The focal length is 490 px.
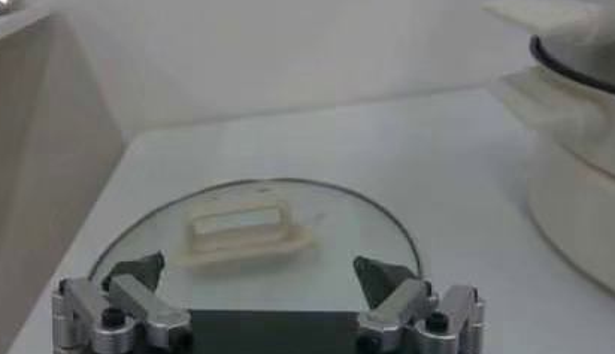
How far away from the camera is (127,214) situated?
510mm

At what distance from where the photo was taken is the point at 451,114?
634 mm

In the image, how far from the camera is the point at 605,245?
1.152 ft

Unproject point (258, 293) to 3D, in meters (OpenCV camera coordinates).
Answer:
(-0.040, 0.092, 0.395)

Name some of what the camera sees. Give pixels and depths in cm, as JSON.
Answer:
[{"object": "cover", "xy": [257, 232], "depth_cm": 39.7}]

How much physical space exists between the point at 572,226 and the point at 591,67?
0.396 ft

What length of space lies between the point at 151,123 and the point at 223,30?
17.6 centimetres

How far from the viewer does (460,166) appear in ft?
1.73

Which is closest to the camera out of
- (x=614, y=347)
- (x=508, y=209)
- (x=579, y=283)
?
(x=614, y=347)

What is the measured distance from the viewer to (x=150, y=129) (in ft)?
2.31

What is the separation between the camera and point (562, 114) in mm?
319

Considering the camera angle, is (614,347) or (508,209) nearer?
(614,347)

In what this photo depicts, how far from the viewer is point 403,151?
568mm

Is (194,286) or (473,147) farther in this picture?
(473,147)

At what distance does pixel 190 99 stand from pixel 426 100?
12.76 inches

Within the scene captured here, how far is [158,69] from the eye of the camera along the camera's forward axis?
0.66 m

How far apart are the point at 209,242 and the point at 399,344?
10.39 inches

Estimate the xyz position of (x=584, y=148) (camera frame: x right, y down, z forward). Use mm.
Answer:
(175, -19, 337)
